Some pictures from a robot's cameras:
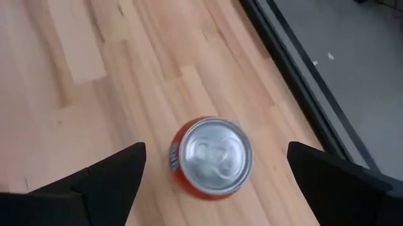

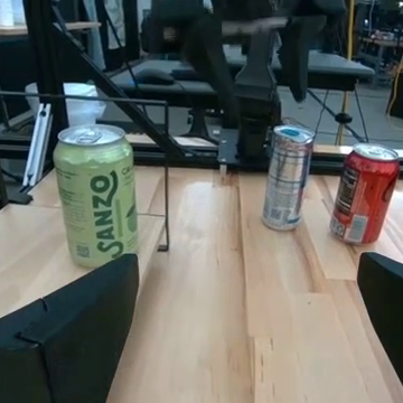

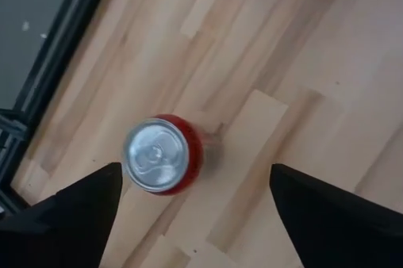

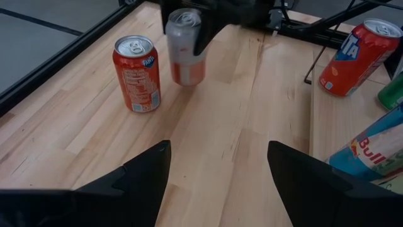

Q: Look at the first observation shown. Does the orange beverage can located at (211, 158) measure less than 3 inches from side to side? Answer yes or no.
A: Yes.
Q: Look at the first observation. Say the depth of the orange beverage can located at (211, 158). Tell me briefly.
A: Around 5.6 inches.
